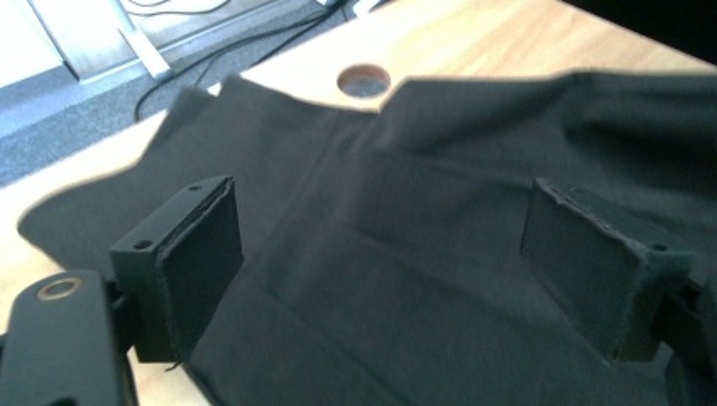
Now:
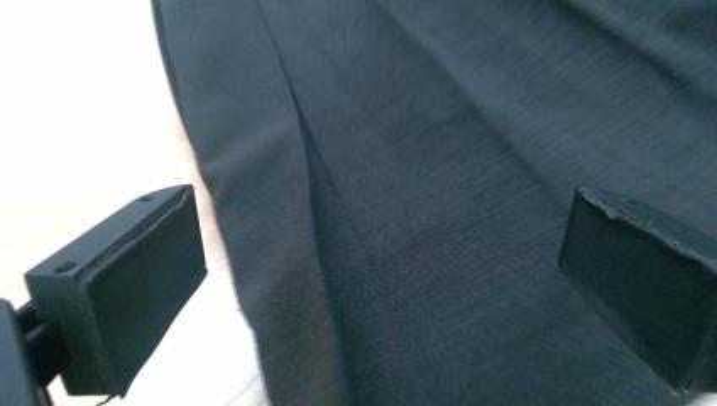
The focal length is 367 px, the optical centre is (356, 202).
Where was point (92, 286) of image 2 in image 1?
on the gripper
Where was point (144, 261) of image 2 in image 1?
on the gripper
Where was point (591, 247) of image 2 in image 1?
on the gripper
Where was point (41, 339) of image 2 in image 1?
on the gripper
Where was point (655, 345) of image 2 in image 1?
on the gripper
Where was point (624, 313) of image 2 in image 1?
on the gripper
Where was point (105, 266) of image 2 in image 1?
on the gripper
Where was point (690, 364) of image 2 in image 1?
on the gripper
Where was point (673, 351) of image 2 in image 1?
on the gripper
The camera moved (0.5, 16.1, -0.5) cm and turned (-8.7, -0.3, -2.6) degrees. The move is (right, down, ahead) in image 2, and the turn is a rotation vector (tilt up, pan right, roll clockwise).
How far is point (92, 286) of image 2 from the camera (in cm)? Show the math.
Match in image 1: it moves with the camera, so can't triangulate
Estimated depth ~ 5.6 cm
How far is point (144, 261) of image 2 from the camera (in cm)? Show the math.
Match in image 1: it moves with the camera, so can't triangulate
Estimated depth ~ 6.8 cm
